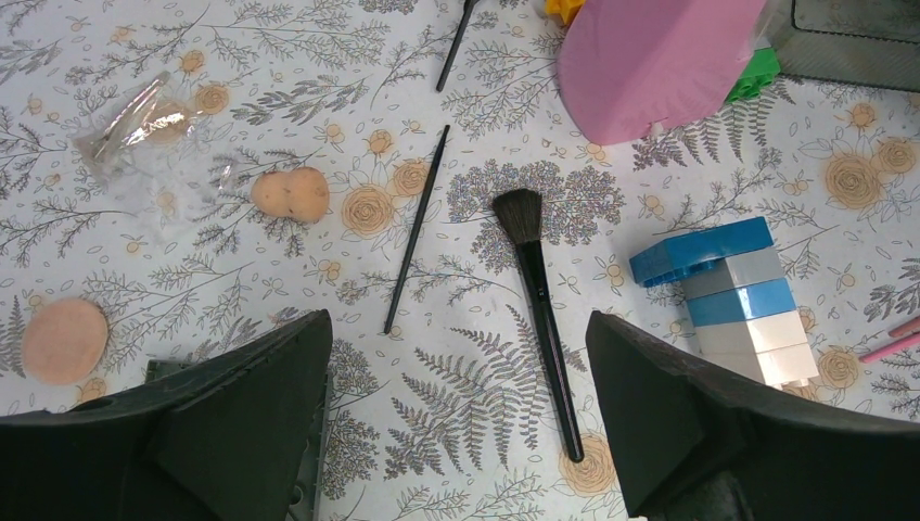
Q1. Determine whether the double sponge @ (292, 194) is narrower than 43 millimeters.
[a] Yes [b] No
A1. a

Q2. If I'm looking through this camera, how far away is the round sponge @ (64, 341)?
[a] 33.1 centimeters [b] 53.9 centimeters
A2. a

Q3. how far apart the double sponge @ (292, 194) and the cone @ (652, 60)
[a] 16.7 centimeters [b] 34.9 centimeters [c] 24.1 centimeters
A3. c

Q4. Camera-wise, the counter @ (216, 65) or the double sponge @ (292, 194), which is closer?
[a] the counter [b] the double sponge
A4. b

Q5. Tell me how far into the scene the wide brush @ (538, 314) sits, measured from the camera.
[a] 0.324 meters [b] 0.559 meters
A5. a

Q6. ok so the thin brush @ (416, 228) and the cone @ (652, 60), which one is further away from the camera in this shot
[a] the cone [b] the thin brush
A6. b

